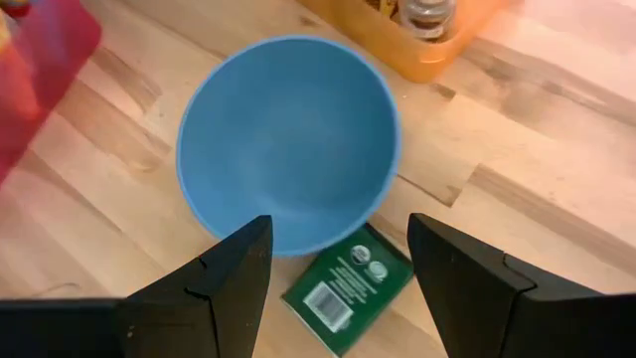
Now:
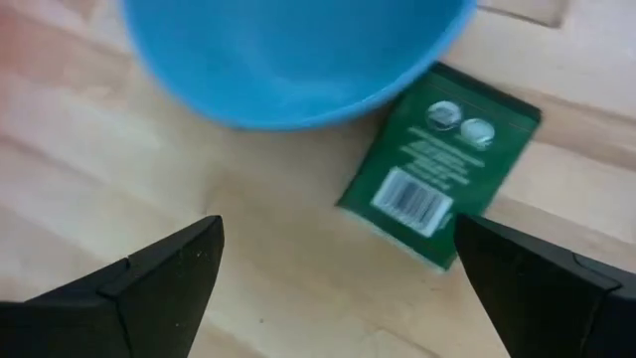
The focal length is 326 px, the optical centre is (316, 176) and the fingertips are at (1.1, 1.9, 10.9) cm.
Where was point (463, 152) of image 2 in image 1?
[366, 282]
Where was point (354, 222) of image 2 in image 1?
[289, 311]
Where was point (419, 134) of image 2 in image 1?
[343, 263]
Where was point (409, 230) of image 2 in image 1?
[322, 325]
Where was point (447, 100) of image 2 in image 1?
[364, 245]
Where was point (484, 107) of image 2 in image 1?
[384, 256]
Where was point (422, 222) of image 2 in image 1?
[332, 322]
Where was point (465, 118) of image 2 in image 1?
[372, 260]
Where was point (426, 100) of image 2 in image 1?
[352, 242]
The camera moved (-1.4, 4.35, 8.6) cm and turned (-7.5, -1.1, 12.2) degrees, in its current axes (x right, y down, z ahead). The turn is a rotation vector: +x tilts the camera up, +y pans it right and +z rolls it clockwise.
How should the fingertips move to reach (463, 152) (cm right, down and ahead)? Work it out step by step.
Match in image 1: (366, 282)
Lens distortion: small
Without the rotation = (366, 282) rotated by (7.5, 1.1, -12.2) degrees = (387, 224)
Parallax in x = 387 - 463 = -76 px
Pixels from centre = 387 - 316 = 71 px
Depth = (focal length * move right - pixels from centre * move ahead) / parallax = (326 * (-1.4) - 71 * 8.6) / (-76) = (-456.4 - 610.6) / (-76) = -1067 / (-76) = 14.0 cm
Right of the camera = (x - centre x) * depth / focal length = (463 - 316) * 14.0 / 326 = 6.3 cm
Down from the camera = (y - centre y) * depth / focal length = (152 - 176) * 14.0 / 326 = -1.0 cm
From the fingertips = (right, down, depth) - fingertips = (6.3, -1.0, 14.0) - (1.1, 1.9, 10.9) = (5.2, -2.9, 3.1) cm
Is that point where the fingertips would close? no
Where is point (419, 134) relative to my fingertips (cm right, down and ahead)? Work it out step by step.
Match in image 1: (343, 263)
Lens distortion: small
Without the rotation = (343, 263) rotated by (7.5, 1.1, -12.2) degrees = (361, 211)
Parallax in y = 211 - 134 = 77 px
Pixels from centre = 211 - 176 = 35 px
Depth = (focal length * move down - pixels from centre * move ahead) / parallax = (326 * 4.35 - 35 * 8.6) / 77 = (1418.1 - 301) / 77 = 1117.1 / 77 = 14.5 cm
Right of the camera = (x - centre x) * depth / focal length = (419 - 316) * 14.5 / 326 = 4.6 cm
Down from the camera = (y - centre y) * depth / focal length = (134 - 176) * 14.5 / 326 = -1.9 cm
From the fingertips = (right, down, depth) - fingertips = (4.6, -1.9, 14.5) - (1.1, 1.9, 10.9) = (3.5, -3.8, 3.6) cm
Is that point where the fingertips would close? no
